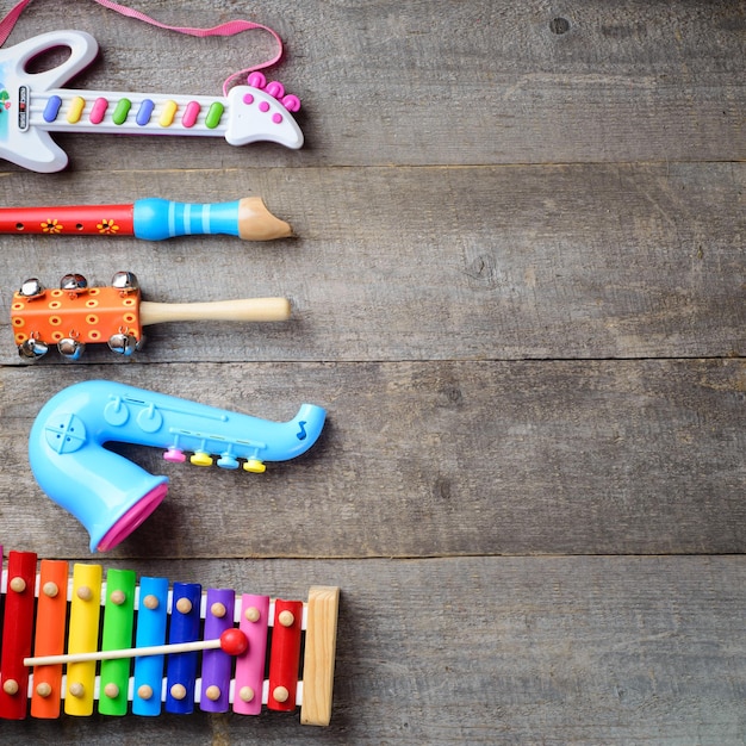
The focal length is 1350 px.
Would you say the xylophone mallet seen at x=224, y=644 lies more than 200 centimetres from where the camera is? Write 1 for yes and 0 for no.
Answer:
0
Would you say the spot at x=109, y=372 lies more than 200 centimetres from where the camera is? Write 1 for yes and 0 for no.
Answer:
0
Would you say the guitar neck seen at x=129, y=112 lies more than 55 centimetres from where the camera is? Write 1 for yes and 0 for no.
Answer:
1
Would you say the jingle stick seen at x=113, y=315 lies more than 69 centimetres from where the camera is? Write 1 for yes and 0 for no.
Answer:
1
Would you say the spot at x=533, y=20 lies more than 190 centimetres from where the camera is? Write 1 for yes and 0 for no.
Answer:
0
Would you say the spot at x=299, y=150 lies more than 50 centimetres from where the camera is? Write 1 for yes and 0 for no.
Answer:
1
